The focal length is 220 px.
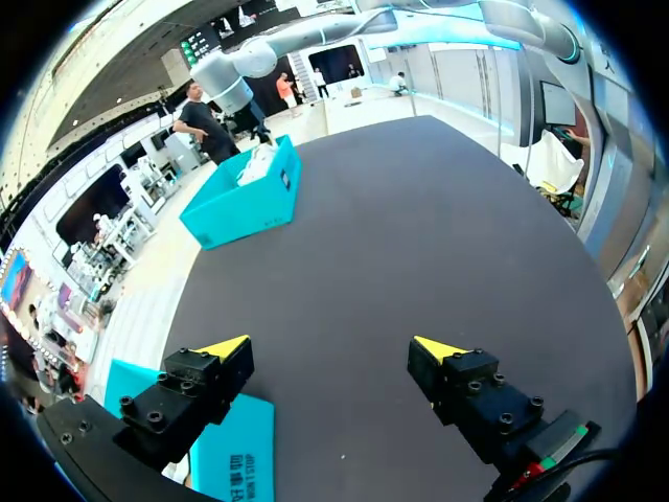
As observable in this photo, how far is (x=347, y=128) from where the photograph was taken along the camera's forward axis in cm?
348.3

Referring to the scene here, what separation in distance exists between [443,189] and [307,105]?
305.80 inches

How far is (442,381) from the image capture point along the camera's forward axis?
7.0cm

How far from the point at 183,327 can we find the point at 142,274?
332.8cm

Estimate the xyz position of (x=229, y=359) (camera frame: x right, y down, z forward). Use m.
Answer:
(-0.044, 0.044, 0.081)

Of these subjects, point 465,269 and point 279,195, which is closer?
point 465,269

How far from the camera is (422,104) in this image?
12.363ft

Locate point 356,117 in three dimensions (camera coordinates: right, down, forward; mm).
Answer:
(497, -2820, 3855)

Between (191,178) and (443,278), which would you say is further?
(191,178)

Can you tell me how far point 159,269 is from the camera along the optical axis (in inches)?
92.25

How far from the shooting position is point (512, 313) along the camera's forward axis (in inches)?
9.31

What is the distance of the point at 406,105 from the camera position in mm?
3877

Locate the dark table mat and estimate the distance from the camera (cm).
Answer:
(419, 241), 38.2 cm

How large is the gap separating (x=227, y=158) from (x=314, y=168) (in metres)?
1.917

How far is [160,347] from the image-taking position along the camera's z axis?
140.9 cm

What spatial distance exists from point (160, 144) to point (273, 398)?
27.179 feet

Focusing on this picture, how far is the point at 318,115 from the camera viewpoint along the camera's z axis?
4988mm

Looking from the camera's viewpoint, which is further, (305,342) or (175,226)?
(175,226)
